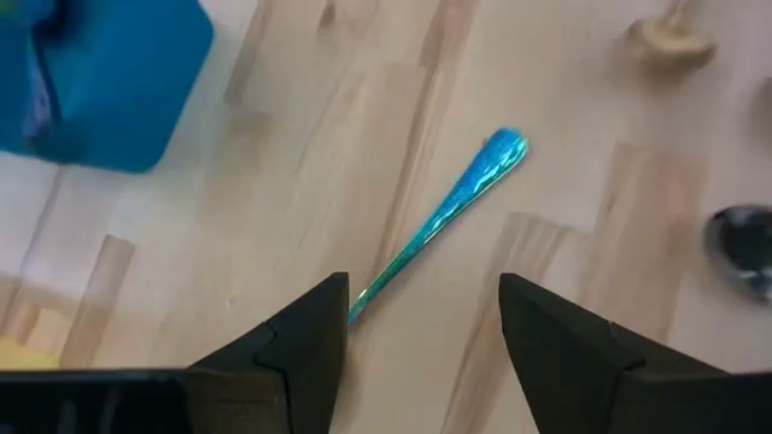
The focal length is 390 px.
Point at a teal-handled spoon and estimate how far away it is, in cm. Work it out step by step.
Location: (502, 152)
Edges: (357, 297), (521, 134)
Apparent span = sqrt((521 - 357)^2 + (297 - 134)^2) = 231 px
Real span: about 12.0 cm
Depth = focal length * real span / apparent span = 390 * 12.0 / 231 = 20.3 cm
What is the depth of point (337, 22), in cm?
22.9
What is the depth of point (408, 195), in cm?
20.8
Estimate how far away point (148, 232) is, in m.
0.228
